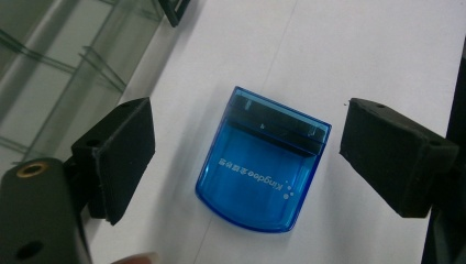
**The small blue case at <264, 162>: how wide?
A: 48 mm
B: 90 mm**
A: 48 mm

